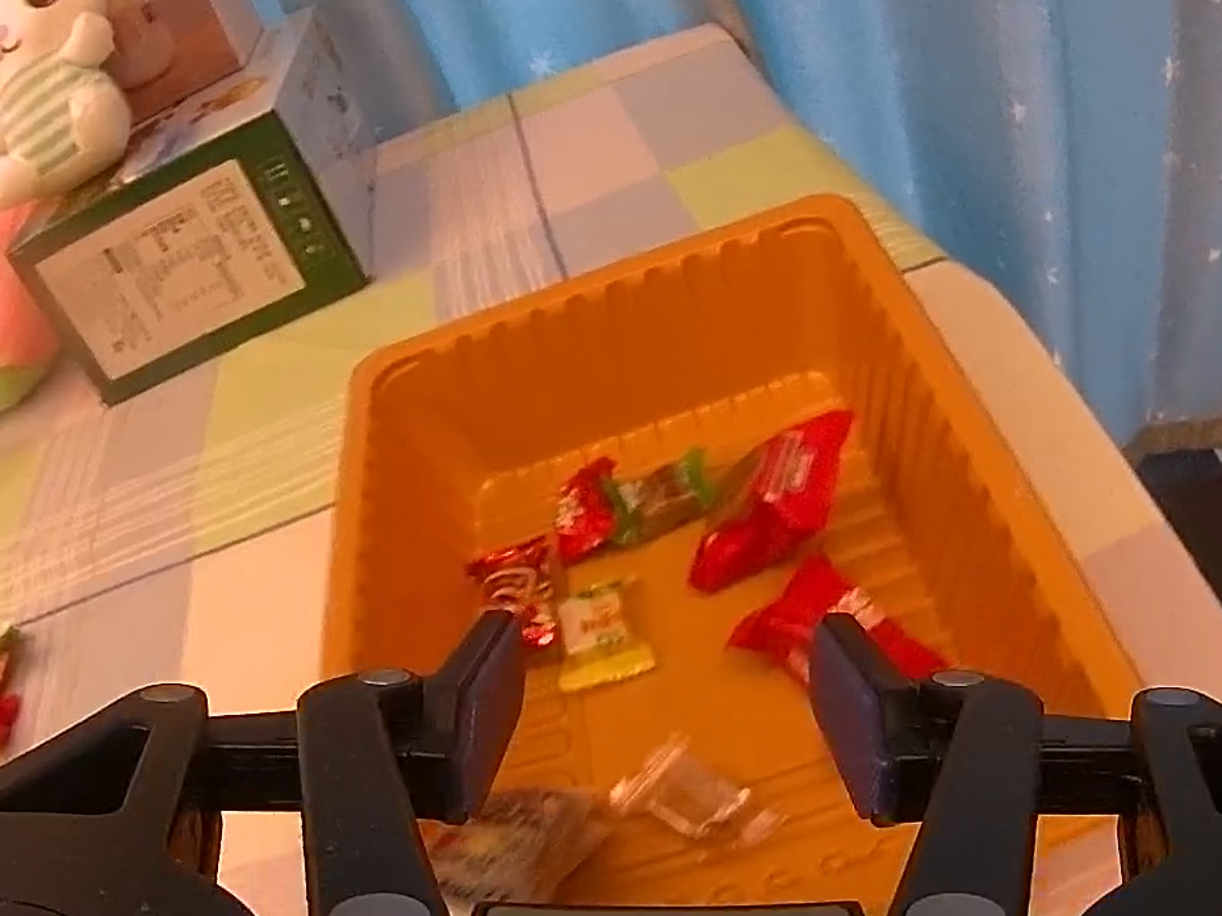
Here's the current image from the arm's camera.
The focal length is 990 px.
Depth reading at the orange tray seen at (716,341) in inches?
about 16.1 inches
Depth reading at the small red snack packet seen at (782,489) in inches?
about 12.5 inches
What would a ruler say the small red snack packet seen at (782,489) is, lengthwise in inches?
about 2.7 inches
Can you estimate how wide the small red snack packet seen at (782,489) actually is in inches?
about 1.4 inches
